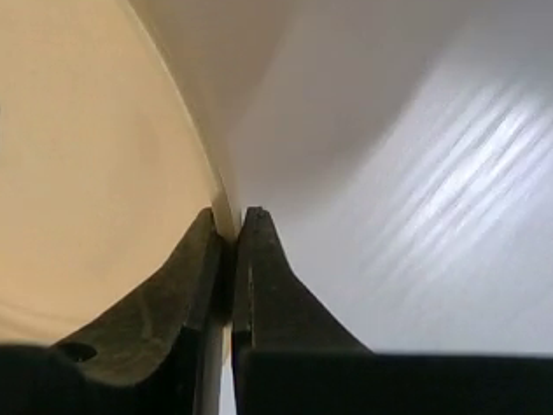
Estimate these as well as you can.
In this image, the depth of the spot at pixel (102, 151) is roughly 163 mm.
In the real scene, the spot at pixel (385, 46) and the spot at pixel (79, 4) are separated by 80 mm, point to point.
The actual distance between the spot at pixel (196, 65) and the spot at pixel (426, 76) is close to 75 mm.
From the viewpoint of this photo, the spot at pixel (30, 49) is 154 mm away.
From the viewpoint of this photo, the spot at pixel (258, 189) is 225 mm away.
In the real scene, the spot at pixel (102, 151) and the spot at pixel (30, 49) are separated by 29 mm, point to point.
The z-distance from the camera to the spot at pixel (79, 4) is 139 mm.
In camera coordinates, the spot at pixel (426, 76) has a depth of 176 mm.
